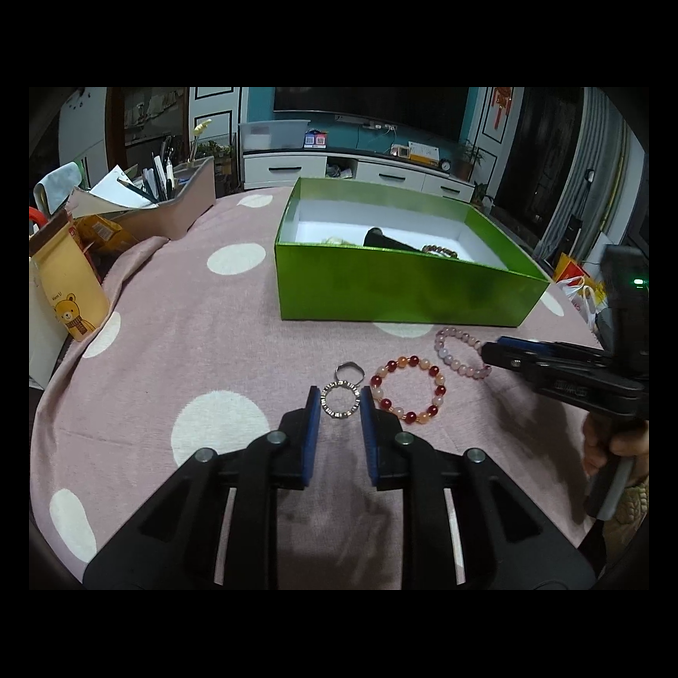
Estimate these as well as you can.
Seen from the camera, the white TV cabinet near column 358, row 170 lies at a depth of 150 cm.
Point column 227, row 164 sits 132 cm from the camera.
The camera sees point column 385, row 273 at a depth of 17 cm.
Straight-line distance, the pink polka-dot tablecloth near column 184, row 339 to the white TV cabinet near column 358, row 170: 183 cm.
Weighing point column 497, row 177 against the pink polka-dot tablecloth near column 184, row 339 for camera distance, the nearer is the pink polka-dot tablecloth near column 184, row 339.
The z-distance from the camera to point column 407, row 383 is 17 cm.
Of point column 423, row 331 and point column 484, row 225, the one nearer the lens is point column 423, row 331.
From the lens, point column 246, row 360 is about 17 cm away.
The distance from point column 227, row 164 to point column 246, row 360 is 189 cm.
